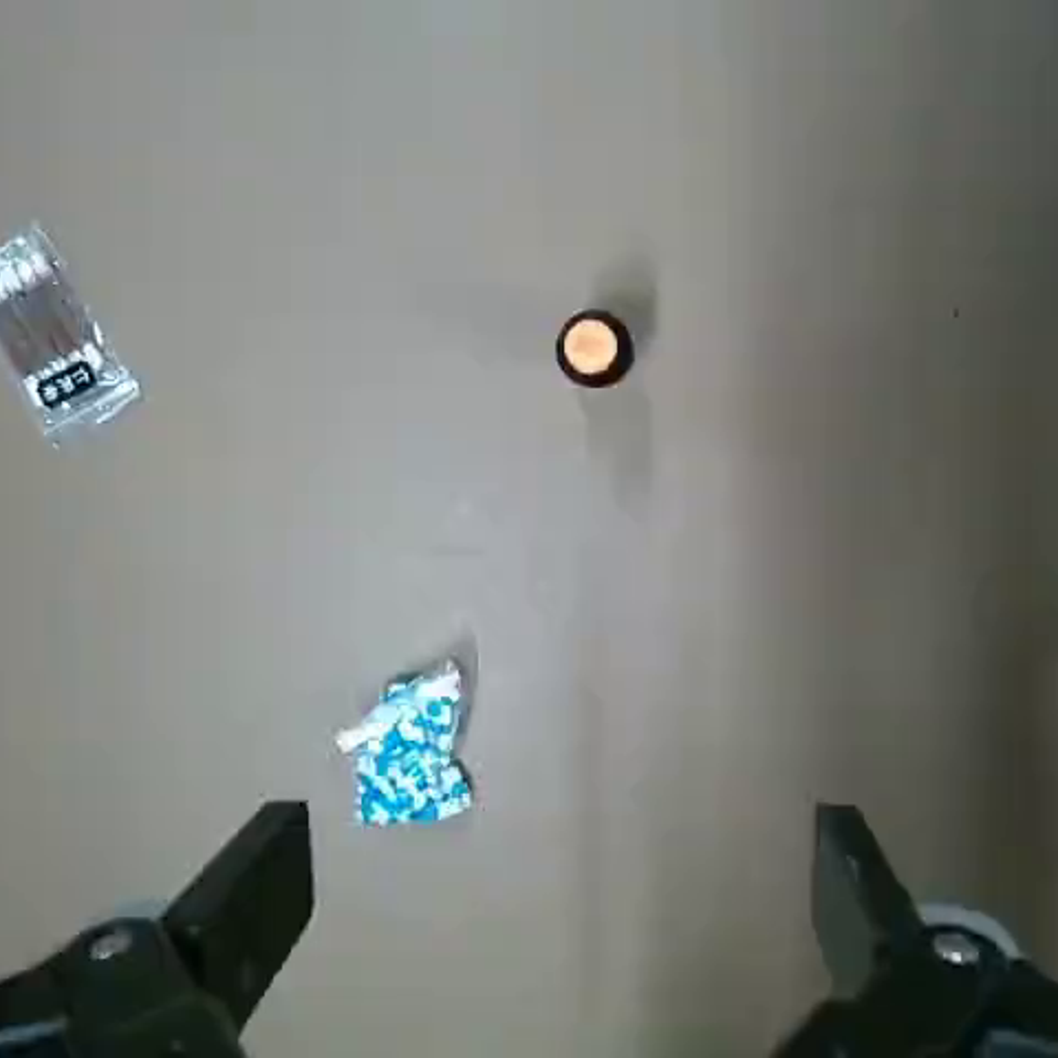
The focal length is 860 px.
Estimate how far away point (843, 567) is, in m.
0.590
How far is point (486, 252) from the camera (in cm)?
56.2
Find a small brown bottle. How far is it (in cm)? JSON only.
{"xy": [594, 349], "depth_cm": 46.4}
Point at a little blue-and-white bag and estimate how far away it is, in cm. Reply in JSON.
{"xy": [415, 750], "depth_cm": 60.5}
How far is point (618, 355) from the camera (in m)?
0.475
